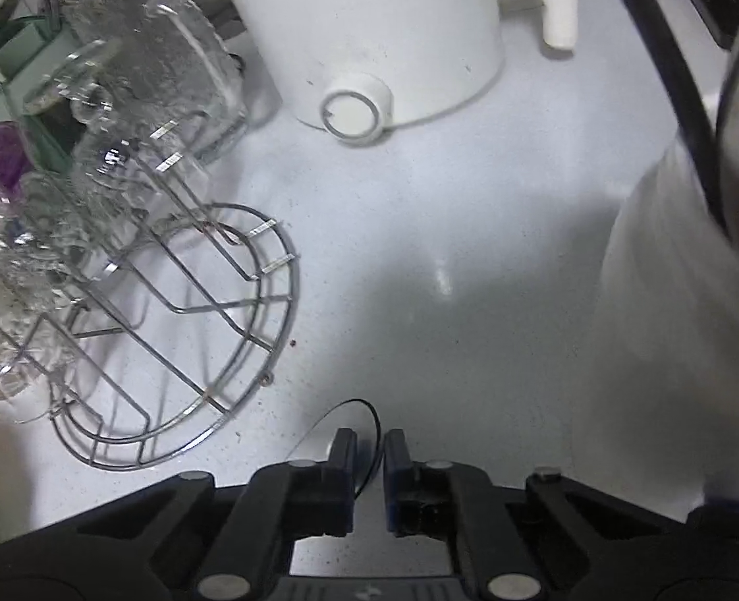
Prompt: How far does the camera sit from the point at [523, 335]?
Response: 19.7 cm

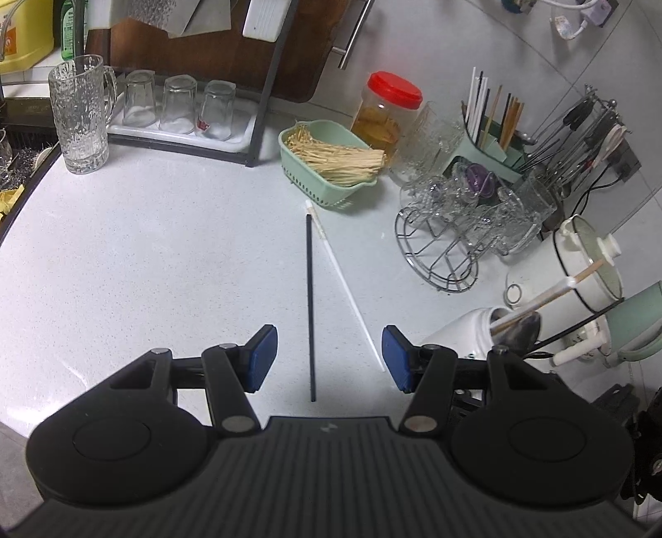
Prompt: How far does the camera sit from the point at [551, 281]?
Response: 40.0 cm

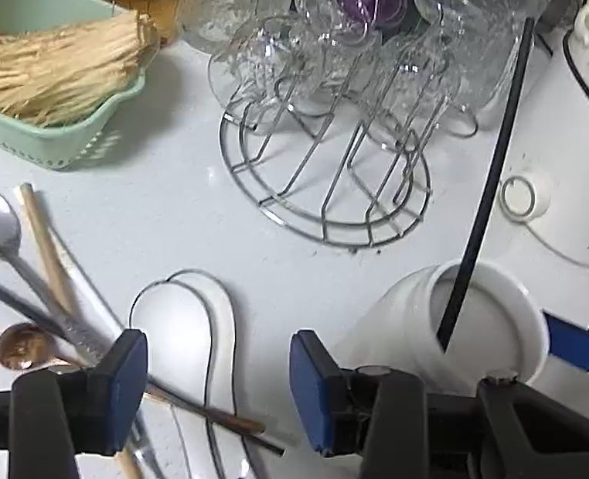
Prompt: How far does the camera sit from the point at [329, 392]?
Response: 11.4 cm

